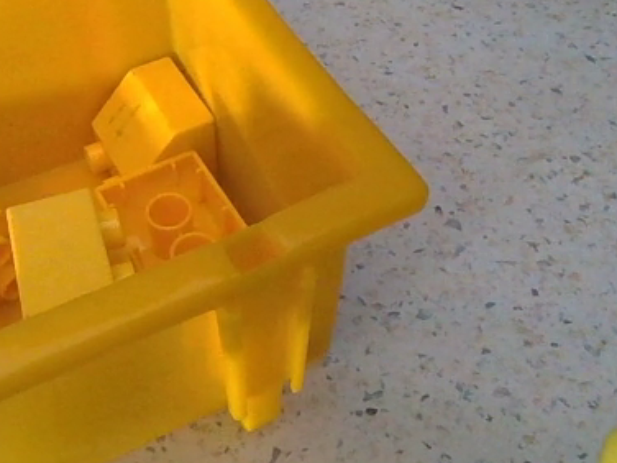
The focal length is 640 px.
Q1. Who's farther from the camera here, the surface at (378,393) or the surface at (478,130)?
A1. surface at (478,130)

Q2. Who's farther from the camera here, the surface at (46,293) or the surface at (611,122)?
A2. surface at (611,122)

Q3. Who's farther from the camera here, the surface at (525,373) or the surface at (550,160)?
A3. surface at (550,160)

Q4. How far into the scene is the surface at (351,199), counting from the camera (cm)? Number only.
A4. 11.6

Q5. Work out how far the surface at (46,293) is from the surface at (378,393). Measure in cm. Number only.
A5. 8.8

